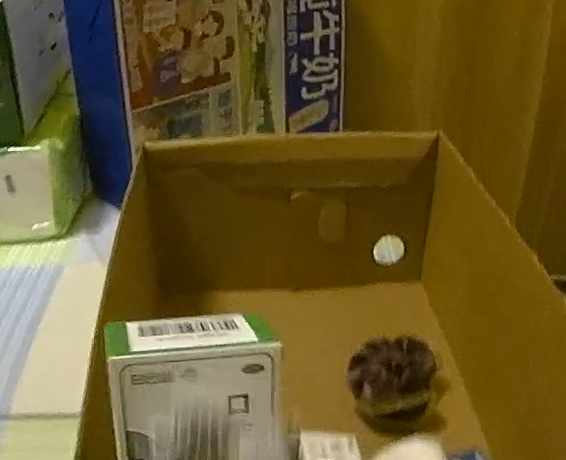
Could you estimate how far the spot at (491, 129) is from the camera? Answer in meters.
approximately 0.836 m
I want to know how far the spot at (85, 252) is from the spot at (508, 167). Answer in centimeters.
approximately 58.0 cm
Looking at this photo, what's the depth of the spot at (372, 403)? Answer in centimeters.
approximately 37.9 cm
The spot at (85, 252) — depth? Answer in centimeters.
approximately 56.3 cm
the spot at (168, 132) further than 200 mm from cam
yep
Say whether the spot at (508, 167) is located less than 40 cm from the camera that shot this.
nope
